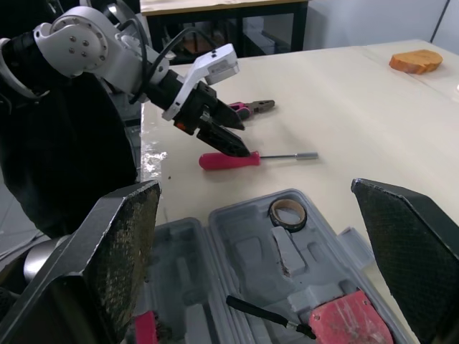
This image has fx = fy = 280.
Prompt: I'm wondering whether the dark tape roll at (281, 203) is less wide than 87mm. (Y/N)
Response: Y

